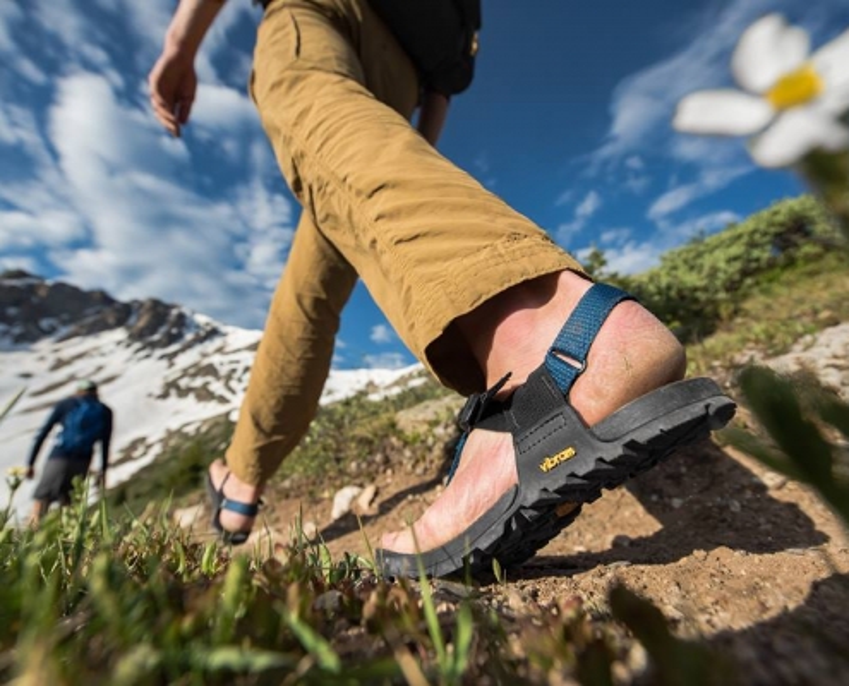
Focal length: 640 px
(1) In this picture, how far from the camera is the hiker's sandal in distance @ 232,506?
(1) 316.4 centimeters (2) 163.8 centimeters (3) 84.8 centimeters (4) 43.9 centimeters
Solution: (2) 163.8 centimeters
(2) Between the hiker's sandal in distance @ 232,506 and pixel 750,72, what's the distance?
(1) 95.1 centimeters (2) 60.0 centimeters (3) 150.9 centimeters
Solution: (3) 150.9 centimeters
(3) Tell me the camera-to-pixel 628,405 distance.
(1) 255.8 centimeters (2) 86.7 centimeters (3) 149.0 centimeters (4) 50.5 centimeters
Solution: (2) 86.7 centimeters
